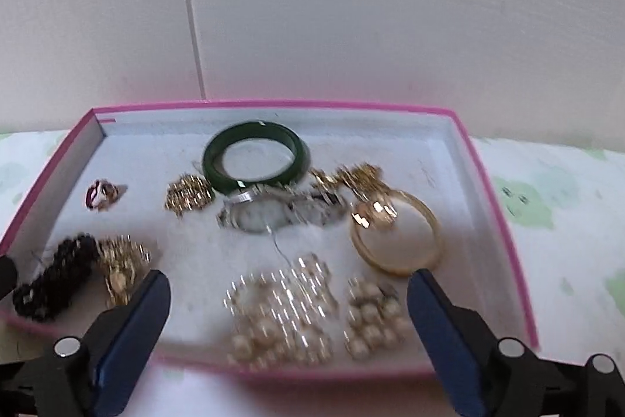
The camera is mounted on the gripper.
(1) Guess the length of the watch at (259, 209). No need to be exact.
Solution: It comes to about 7 cm.
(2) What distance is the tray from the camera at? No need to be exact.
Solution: Its depth is about 27 cm.
